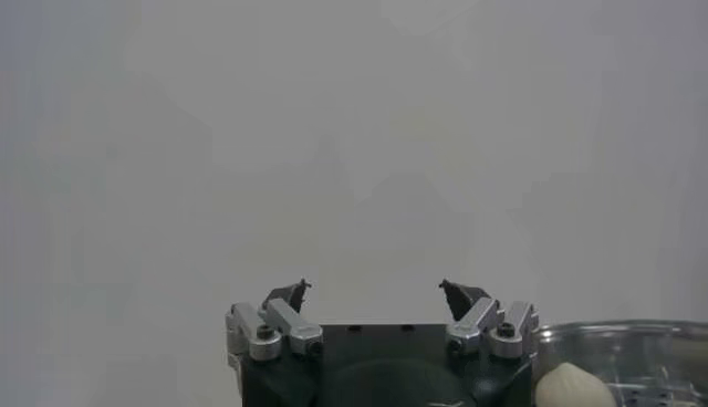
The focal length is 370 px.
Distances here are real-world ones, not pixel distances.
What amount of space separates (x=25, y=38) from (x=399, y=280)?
0.667 metres

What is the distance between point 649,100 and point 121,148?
0.935 m

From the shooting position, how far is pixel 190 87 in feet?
1.818

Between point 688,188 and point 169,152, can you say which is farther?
point 688,188

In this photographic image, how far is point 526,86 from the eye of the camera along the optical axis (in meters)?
0.647

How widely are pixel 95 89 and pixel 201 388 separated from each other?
0.493 meters

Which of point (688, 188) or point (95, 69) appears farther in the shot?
point (688, 188)

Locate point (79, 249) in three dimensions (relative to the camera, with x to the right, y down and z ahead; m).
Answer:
(-0.422, 0.067, 0.549)

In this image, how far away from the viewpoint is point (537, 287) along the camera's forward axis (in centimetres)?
66.8

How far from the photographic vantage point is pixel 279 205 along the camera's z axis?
0.584 m

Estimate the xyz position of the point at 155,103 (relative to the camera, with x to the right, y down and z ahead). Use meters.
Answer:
(-0.305, -0.154, 0.549)

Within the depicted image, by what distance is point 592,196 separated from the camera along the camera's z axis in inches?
26.66

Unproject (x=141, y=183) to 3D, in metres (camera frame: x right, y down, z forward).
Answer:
(-0.329, -0.034, 0.554)

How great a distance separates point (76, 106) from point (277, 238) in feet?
1.160

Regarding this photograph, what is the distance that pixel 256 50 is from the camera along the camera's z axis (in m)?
0.564

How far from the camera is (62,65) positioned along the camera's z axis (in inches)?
20.79

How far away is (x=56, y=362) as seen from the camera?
55.7 centimetres

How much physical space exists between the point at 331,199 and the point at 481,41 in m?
0.377

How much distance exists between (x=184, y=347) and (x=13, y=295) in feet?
0.849

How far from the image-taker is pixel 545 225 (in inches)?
26.22
